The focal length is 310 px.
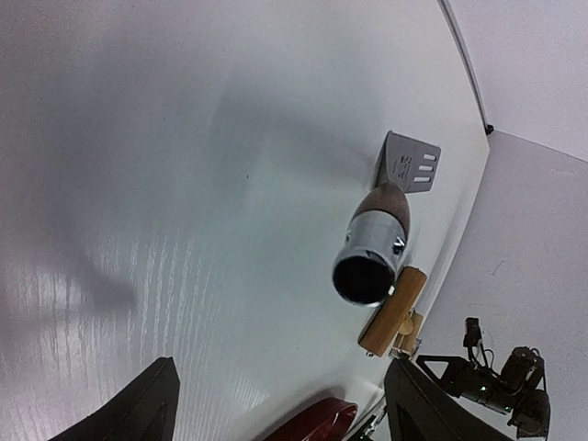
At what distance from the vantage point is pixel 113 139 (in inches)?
3.17

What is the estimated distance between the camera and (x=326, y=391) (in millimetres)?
313

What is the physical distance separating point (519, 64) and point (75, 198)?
47.0 centimetres

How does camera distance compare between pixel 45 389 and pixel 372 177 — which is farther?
pixel 372 177

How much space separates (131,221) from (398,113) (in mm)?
186

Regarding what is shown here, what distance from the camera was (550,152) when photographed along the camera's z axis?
1.725ft

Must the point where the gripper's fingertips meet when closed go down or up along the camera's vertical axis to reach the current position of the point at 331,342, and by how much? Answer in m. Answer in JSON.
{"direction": "down", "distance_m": 0.060}

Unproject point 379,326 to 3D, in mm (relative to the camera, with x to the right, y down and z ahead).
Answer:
(101, 120, 311)

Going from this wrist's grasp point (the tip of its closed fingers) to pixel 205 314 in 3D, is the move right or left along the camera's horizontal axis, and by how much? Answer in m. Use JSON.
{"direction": "left", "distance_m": 0.037}

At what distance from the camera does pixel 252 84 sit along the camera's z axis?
4.32 inches

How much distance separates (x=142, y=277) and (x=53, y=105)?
0.066 meters

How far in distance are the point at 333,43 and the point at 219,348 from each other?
0.161 m

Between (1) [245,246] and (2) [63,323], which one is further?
(1) [245,246]

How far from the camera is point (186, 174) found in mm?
103

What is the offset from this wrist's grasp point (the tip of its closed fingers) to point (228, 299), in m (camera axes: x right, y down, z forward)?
(-0.027, -0.012, 0.047)

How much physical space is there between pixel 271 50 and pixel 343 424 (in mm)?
457

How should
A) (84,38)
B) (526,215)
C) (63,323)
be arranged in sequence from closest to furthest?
(84,38) < (63,323) < (526,215)

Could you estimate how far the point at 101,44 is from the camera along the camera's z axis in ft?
0.219

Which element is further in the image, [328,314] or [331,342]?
[331,342]

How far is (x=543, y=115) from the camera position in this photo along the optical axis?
1.297ft

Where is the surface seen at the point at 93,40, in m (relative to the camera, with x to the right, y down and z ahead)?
(-0.052, -0.047, 0.065)

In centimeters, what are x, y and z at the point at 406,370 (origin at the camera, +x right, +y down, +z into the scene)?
(3.6, 4.6, 8.1)

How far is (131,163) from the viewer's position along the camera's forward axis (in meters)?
0.088

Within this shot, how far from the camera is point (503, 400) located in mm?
371

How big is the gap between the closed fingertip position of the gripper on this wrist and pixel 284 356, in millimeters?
119

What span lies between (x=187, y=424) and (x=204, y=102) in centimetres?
17.5

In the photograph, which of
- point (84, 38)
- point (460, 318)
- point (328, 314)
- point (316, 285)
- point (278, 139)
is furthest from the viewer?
point (460, 318)
